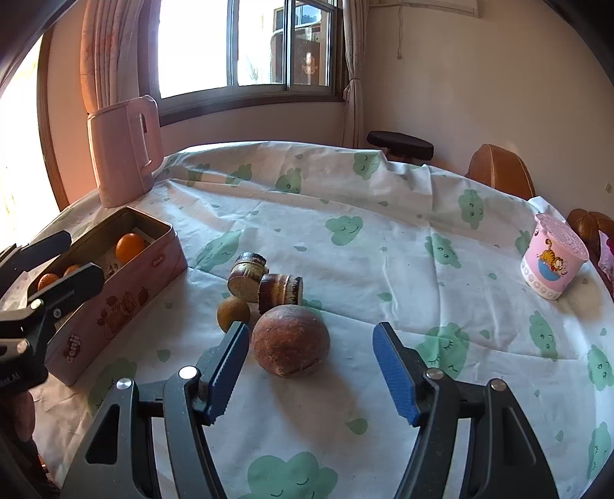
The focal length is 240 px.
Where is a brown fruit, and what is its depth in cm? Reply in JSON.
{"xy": [291, 340], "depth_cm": 12.6}
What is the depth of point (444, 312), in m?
0.18
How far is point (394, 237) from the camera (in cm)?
27.1
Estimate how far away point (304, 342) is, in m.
0.13
